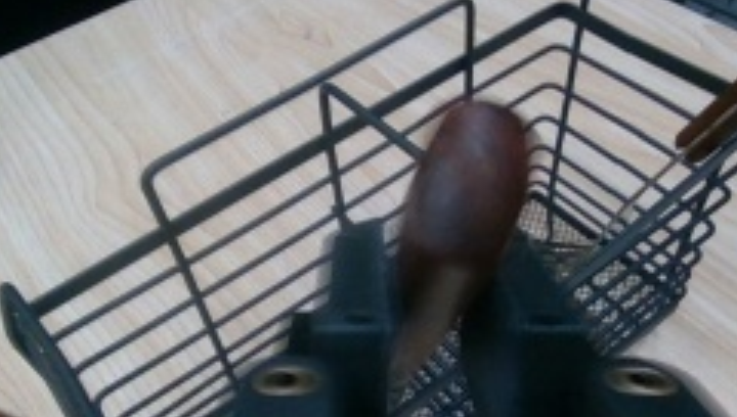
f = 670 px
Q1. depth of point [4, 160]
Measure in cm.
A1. The depth is 40.7 centimetres.

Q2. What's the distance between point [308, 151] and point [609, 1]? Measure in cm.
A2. About 34.4 centimetres, straight-line.

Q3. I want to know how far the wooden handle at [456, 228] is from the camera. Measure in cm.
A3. Approximately 7.9 centimetres.

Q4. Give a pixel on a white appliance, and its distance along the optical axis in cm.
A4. I don't see any white appliance in this image.

